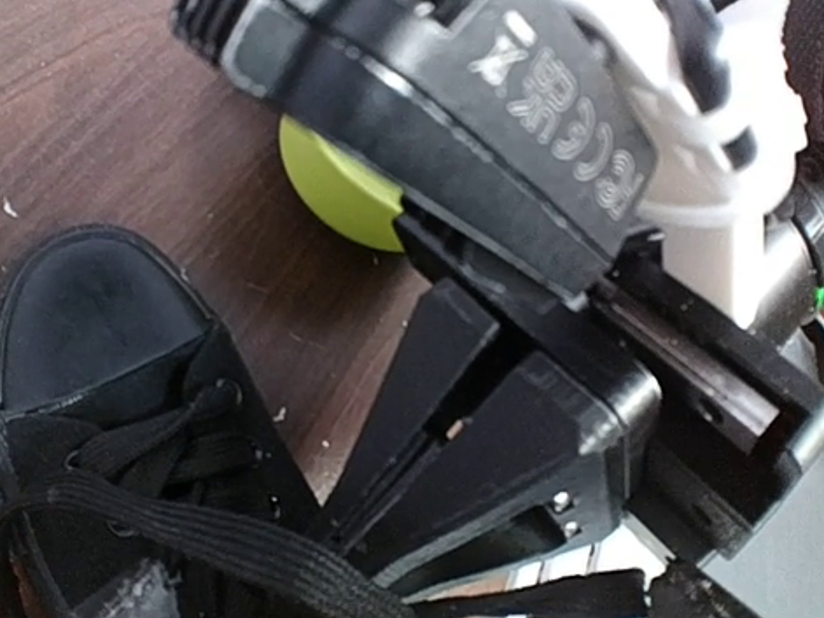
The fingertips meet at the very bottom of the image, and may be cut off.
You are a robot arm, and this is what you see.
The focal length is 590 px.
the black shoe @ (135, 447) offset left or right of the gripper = Left 68 millimeters.
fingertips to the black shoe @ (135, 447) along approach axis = 40 millimeters.
